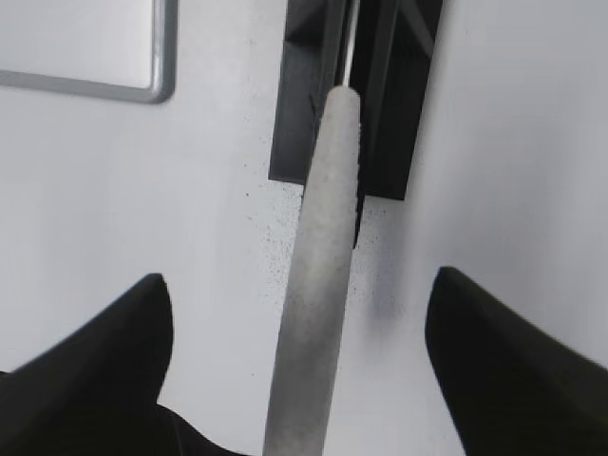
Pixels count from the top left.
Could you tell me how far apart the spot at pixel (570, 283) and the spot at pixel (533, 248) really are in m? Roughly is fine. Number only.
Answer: 0.03
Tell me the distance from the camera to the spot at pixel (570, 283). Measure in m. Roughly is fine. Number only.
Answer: 0.27
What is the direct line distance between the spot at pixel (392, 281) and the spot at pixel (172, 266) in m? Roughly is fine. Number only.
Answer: 0.13
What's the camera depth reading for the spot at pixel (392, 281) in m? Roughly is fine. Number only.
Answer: 0.28
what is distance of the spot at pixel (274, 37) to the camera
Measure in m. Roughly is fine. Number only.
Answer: 0.25
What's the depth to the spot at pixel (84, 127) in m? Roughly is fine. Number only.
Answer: 0.27
